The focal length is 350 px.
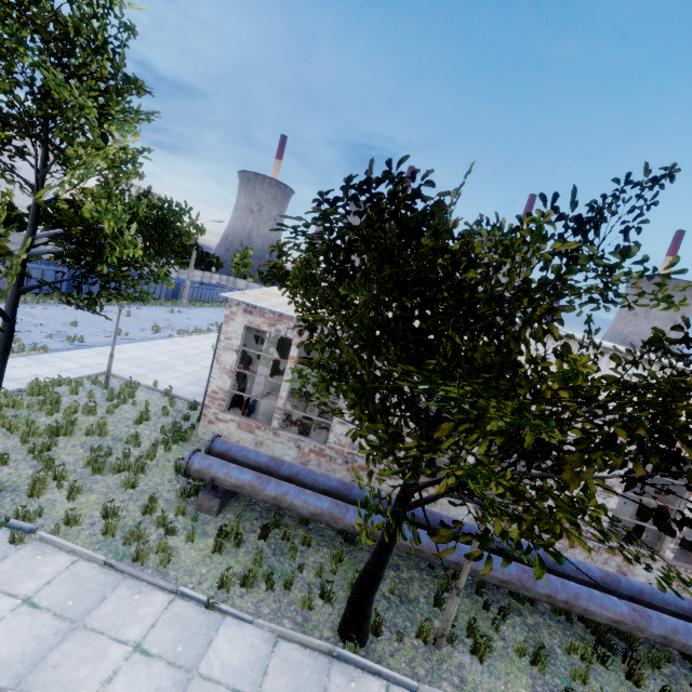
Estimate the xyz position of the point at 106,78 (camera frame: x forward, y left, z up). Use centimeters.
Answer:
(723, 501, 560)

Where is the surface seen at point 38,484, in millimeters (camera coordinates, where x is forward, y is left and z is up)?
(7613, 6769, -3057)

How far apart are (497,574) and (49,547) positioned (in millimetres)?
9124

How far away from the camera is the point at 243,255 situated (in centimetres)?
6962

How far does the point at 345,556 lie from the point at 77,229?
9.89m

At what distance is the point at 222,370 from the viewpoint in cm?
1168

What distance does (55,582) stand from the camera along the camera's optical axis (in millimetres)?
5973

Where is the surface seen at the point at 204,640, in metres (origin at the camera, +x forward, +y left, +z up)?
(5.72, 2.33, -4.87)

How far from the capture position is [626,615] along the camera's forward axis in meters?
7.37

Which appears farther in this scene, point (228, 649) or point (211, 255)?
point (211, 255)

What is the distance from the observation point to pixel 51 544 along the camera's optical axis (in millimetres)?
6617

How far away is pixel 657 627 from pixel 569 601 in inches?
71.6

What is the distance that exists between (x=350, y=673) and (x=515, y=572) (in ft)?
13.5

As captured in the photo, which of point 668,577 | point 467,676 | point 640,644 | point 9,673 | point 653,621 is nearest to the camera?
point 668,577

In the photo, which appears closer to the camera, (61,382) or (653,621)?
(653,621)

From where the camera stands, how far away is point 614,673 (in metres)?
7.30

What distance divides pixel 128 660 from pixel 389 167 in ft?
26.3

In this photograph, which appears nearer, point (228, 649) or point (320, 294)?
point (320, 294)

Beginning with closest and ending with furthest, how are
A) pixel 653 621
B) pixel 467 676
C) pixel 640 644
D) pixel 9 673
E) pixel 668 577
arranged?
pixel 668 577, pixel 9 673, pixel 467 676, pixel 653 621, pixel 640 644

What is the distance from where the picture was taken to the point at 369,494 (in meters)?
4.01

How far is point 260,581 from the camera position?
7105 mm

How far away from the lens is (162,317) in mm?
30344

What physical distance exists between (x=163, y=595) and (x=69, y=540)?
7.63ft
